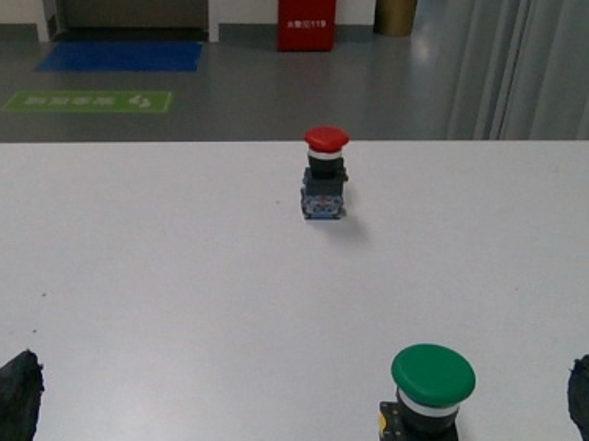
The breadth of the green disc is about 3.5 cm.
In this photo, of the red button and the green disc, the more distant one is the red button.
